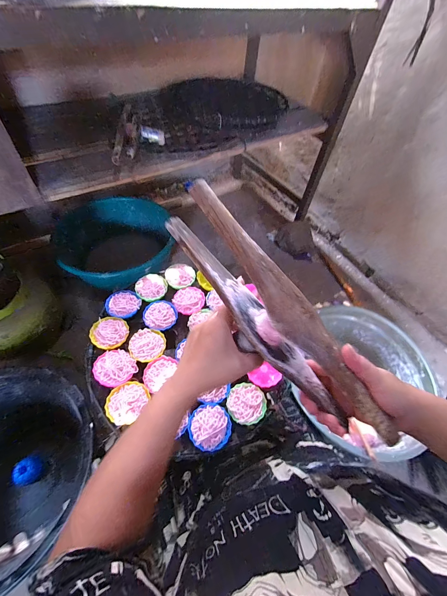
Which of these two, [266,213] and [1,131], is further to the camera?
[266,213]

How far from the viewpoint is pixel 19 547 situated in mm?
564

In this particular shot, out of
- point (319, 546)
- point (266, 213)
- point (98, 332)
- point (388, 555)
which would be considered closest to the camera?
point (388, 555)

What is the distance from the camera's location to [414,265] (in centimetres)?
95.4

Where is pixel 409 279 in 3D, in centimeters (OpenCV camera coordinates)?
(71.6, -7.1, 98.3)

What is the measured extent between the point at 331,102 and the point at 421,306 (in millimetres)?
814

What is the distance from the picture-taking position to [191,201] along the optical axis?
4.351ft

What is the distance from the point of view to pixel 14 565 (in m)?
0.518

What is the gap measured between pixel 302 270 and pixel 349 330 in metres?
0.379

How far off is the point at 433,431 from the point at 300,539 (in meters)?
0.176

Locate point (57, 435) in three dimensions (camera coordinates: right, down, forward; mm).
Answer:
(-464, 385, 714)

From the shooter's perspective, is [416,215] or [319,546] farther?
[416,215]

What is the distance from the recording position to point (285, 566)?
0.713 feet

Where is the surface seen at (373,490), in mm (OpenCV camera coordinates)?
(157, 202, 269)

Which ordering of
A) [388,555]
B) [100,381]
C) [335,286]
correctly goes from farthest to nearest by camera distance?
[335,286], [100,381], [388,555]

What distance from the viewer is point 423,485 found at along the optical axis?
0.681 m

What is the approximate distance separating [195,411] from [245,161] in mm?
1395

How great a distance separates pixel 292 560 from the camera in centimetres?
22.1

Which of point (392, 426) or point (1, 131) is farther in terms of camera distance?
point (1, 131)

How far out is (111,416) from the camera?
1.194 ft

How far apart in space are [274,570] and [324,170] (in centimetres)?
123.4

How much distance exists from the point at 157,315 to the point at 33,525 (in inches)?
23.52

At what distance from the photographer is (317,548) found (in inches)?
8.86
